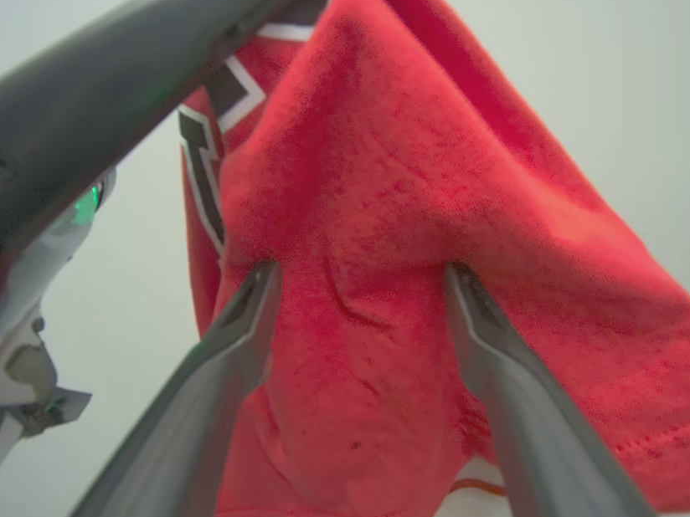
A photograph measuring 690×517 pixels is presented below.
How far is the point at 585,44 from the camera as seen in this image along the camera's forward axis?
23.57 inches

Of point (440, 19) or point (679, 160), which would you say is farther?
point (679, 160)

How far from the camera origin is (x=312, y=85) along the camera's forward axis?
0.092 meters

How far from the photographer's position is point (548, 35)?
62.7 cm

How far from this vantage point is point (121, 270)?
580 millimetres

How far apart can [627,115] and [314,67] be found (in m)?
0.702

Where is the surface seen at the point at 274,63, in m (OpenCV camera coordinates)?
(-0.017, -0.047, 0.097)

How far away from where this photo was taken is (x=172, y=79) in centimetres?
8.1

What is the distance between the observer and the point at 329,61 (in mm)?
90

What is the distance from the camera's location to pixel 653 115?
585mm

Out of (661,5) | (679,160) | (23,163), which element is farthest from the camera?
(679,160)

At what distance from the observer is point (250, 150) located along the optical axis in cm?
10.0

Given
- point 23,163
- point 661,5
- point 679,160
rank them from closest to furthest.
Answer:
1. point 23,163
2. point 661,5
3. point 679,160

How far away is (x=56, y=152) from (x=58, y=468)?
0.636 meters

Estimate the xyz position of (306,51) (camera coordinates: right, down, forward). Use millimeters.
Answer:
(-9, -47, 90)

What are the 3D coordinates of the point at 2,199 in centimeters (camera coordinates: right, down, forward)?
(-6.3, -1.1, 7.3)

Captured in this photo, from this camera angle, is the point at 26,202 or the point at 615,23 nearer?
the point at 26,202

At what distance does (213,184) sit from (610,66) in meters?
0.698

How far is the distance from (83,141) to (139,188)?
0.571 m

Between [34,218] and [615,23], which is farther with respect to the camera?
[615,23]

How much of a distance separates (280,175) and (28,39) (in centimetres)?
48.3

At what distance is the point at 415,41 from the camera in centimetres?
9.2
